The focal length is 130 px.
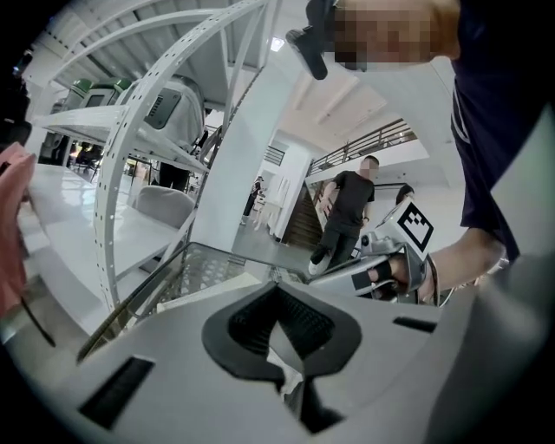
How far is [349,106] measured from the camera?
3.383 m

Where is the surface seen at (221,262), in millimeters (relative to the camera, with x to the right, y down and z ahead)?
(-239, 180, 525)

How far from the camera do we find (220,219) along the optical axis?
1.975 feet

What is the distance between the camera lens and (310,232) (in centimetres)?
356.7

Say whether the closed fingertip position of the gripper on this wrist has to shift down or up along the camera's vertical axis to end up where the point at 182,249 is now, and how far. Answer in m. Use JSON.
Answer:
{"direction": "down", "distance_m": 0.067}

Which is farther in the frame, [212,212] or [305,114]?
[305,114]

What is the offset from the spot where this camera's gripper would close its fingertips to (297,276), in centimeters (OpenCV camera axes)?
(9.5, 23.7, 53.8)

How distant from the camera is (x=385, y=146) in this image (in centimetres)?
249.9

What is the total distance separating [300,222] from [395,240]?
353.7cm

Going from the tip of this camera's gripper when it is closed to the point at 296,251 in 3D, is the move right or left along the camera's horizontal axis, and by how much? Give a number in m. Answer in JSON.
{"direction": "right", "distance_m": 0.400}

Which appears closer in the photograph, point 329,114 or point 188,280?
point 188,280

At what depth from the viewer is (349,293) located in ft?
0.419

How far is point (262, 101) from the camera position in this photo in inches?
21.57

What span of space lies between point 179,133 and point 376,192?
4.628 metres

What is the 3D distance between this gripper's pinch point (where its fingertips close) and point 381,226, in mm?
146

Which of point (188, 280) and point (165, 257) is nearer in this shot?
point (188, 280)

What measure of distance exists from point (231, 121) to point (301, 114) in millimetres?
5997

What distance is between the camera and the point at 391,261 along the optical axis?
12.1cm

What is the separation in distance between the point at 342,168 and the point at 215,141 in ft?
14.209

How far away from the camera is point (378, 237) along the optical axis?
0.161 m

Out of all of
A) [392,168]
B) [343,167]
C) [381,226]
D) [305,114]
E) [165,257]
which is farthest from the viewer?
[305,114]

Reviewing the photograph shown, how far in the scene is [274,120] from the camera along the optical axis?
1.891 ft

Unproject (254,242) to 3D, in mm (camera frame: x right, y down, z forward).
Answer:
(-437, 423, 2490)

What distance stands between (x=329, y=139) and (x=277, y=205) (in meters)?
4.609

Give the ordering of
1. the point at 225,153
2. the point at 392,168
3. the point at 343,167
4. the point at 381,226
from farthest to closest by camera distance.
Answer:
the point at 343,167 > the point at 392,168 > the point at 225,153 > the point at 381,226

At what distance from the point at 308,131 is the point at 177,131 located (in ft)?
20.762

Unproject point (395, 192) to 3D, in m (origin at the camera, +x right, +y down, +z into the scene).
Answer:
(3.255, -0.758, 2.838)
